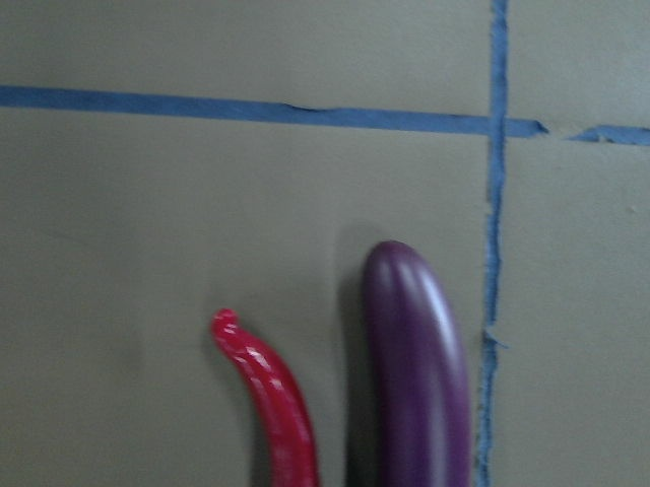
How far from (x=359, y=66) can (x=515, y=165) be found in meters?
0.10

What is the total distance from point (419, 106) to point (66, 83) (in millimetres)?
172

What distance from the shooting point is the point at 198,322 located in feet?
0.74

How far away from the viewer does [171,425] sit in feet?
0.73

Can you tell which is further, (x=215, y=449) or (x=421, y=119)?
(x=421, y=119)

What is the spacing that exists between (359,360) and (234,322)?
0.215 feet

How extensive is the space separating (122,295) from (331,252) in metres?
0.10

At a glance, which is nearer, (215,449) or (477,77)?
(215,449)

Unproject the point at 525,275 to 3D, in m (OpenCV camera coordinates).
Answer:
(0.106, 0.015, 0.250)

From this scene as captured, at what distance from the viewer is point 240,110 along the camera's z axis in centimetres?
23.2

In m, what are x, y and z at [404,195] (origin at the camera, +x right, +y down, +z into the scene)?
(0.041, -0.026, 0.242)

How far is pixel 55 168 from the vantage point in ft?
0.72

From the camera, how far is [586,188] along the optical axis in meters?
0.26

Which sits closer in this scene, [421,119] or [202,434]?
[202,434]

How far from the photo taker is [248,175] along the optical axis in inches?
9.10

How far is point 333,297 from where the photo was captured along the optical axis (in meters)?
0.23

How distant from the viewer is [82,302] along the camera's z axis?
218mm

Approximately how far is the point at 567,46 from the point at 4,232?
0.30 m

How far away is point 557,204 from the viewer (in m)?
0.25

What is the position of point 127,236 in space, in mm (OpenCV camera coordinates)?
(-93, -4, 222)

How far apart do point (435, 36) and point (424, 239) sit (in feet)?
0.35
